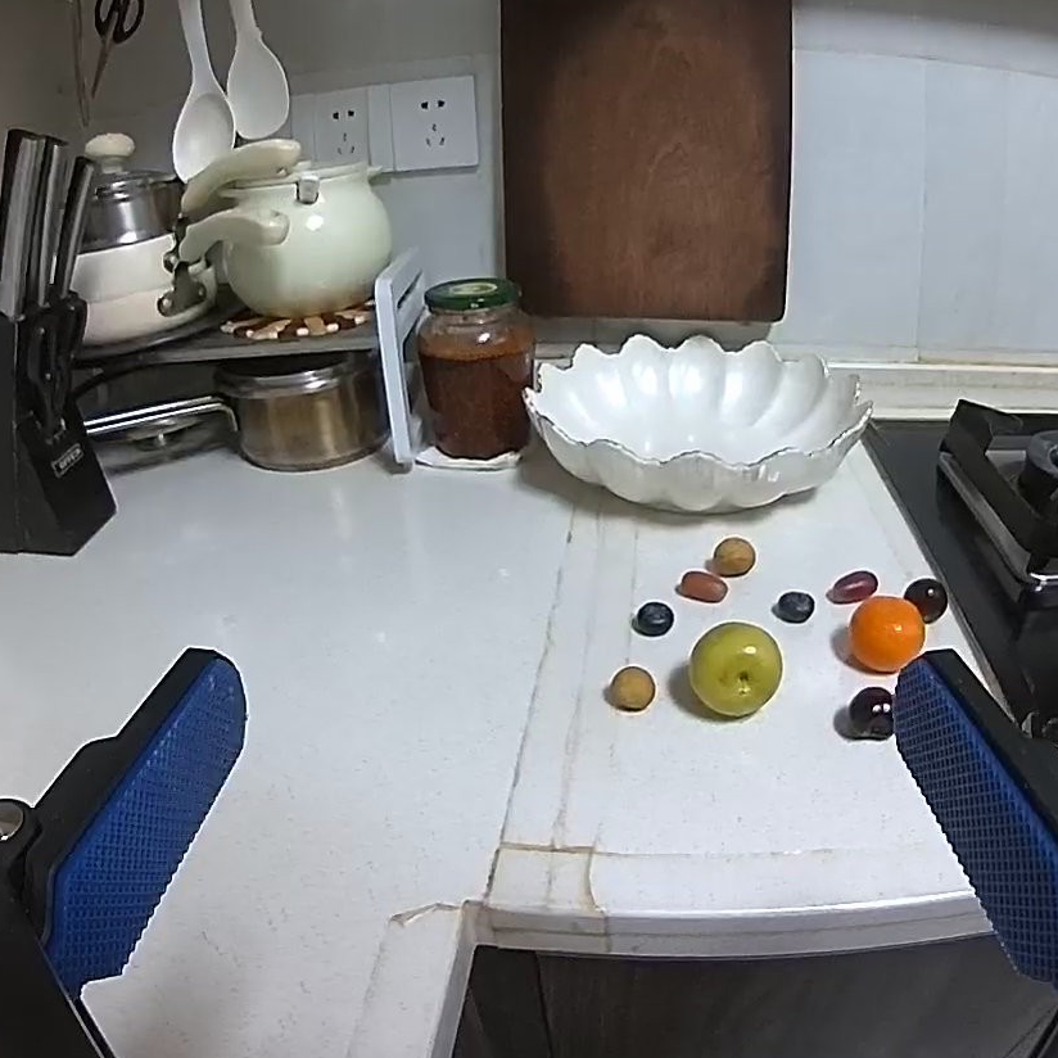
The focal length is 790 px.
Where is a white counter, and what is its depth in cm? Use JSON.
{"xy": [347, 586], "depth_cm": 51.4}
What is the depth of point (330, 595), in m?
0.504
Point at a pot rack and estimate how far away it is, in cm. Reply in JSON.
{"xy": [172, 347], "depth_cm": 62.9}
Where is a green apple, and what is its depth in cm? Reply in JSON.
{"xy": [733, 670], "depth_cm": 37.2}
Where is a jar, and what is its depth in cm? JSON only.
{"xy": [476, 384], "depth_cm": 65.5}
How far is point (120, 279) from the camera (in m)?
0.609
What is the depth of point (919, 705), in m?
0.103
